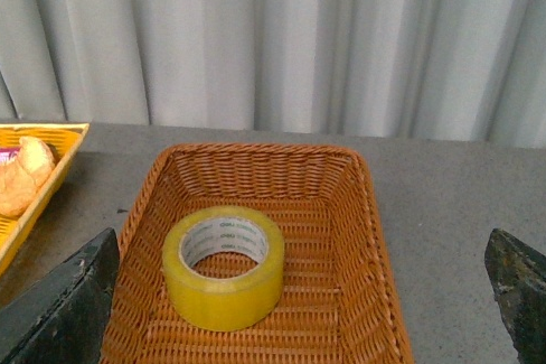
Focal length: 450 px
Input: Find: distance between gripper tips and the basket seen at (346, 202).
Output: 0.403 meters
